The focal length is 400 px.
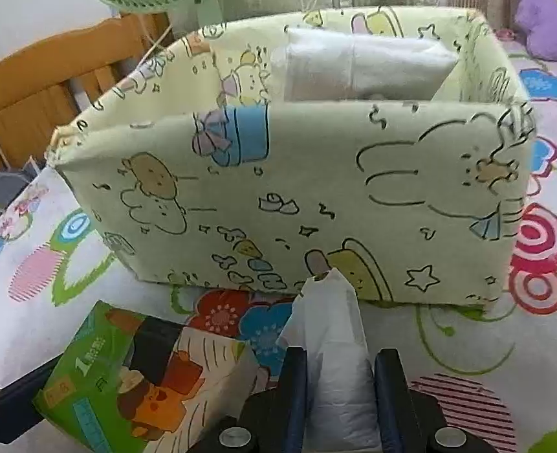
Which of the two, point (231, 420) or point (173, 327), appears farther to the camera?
point (173, 327)

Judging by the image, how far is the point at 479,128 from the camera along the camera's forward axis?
3.98 inches

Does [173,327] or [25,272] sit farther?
[25,272]

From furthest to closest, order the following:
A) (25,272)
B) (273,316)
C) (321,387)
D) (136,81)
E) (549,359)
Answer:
(25,272) → (136,81) → (273,316) → (549,359) → (321,387)

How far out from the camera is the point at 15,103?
2.651 feet

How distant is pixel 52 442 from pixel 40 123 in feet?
2.97

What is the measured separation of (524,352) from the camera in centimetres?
13.6

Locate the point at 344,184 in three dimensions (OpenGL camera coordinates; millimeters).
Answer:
(22, 14, -130)

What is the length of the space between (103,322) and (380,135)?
118 mm

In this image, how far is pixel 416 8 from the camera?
0.21 metres

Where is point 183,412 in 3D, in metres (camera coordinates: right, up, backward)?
(-0.031, -0.055, -0.110)

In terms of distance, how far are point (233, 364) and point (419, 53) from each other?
16.2 centimetres

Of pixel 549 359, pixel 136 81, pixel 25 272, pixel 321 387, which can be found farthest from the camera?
pixel 25 272

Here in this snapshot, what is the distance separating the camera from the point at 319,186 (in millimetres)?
134

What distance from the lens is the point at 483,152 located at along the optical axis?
10.5 cm

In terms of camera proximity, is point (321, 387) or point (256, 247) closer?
point (321, 387)

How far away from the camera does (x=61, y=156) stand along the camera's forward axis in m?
0.15

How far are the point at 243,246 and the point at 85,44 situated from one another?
2.360 ft

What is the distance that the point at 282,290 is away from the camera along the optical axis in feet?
0.59

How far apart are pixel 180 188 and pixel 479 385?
0.460ft

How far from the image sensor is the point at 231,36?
25.3 cm

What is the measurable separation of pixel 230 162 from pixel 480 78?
11.4 cm

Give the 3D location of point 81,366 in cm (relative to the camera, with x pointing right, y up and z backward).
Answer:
(-7.3, -4.8, -12.6)
